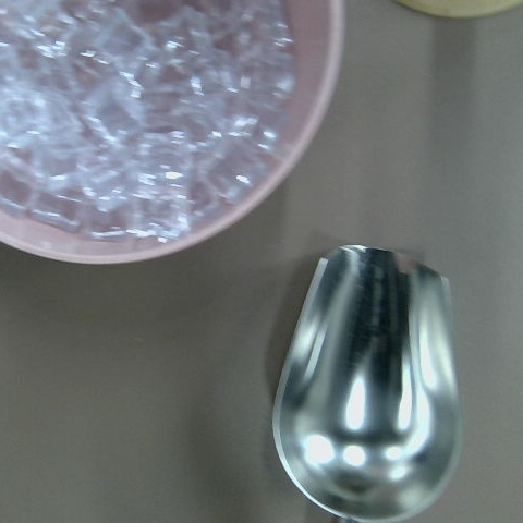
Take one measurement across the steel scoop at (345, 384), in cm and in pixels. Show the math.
Actual span ≈ 9.7 cm
Opposite edges: (279, 384), (455, 384)
Apparent span = 455 - 279 = 176 px
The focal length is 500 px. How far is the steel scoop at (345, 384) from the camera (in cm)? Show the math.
Depth = focal length * actual span / apparent span = 500 * 9.7 / 176 = 27.6 cm
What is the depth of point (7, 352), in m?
0.314
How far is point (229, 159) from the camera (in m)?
0.243
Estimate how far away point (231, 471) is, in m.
0.307
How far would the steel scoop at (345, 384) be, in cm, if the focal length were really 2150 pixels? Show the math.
Depth = focal length * actual span / apparent span = 2150 * 9.7 / 176 = 118.5 cm
